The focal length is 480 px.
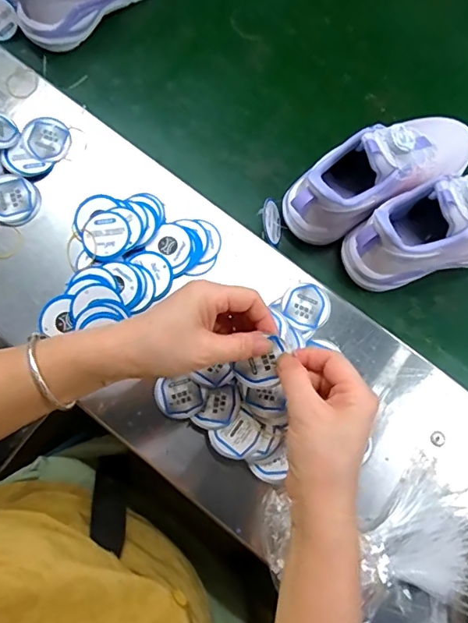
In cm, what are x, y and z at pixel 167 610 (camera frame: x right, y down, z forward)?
(-4.5, 20.1, 32.9)

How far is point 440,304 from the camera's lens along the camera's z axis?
1.676ft

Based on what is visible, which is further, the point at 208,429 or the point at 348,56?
the point at 348,56

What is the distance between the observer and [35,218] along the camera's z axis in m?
0.473

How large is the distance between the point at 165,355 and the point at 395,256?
0.809ft

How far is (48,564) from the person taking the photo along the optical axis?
0.912 ft

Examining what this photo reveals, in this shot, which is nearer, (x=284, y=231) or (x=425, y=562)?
(x=425, y=562)

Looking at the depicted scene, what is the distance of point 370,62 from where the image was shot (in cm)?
57.0

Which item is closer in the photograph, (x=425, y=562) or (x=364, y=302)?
(x=425, y=562)

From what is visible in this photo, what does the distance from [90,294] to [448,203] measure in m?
0.329

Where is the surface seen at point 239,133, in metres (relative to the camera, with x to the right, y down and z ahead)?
(0.005, -0.206, 0.546)

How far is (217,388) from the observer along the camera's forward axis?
17.24 inches

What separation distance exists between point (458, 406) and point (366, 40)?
440 millimetres

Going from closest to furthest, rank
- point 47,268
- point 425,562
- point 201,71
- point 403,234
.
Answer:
1. point 425,562
2. point 47,268
3. point 403,234
4. point 201,71

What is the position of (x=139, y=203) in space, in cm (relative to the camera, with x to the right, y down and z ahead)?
(-9.7, -11.1, 48.2)

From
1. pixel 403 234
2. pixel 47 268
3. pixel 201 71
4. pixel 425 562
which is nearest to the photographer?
pixel 425 562

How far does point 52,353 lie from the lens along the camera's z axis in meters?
0.339

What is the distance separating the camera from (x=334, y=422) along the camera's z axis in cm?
32.5

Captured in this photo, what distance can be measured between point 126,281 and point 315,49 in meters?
0.377

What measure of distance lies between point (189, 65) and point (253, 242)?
24.2 cm

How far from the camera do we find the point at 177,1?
0.575 m

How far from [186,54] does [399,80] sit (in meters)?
0.256

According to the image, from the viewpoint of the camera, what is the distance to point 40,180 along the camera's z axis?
481 millimetres
